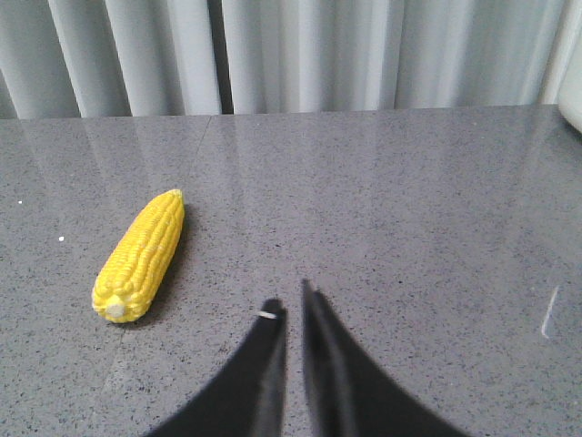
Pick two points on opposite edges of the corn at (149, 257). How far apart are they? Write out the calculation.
Real size ≈ 4.5 cm
Opposite edges: (118, 243), (167, 266)
Size in pixels = √((167 − 118)² + (266 − 243)²) = 54 px
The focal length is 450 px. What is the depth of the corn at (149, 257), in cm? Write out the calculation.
Distance = focal length × real size ÷ size in pixels = 450 × 4.5 ÷ 54 = 37.5 cm
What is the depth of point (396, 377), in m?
0.08
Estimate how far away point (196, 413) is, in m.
0.07
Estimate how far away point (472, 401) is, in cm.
31.1
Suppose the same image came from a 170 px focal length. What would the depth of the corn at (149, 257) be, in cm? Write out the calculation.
Distance = focal length × real size ÷ size in pixels = 170 × 4.5 ÷ 54 = 14.2 cm
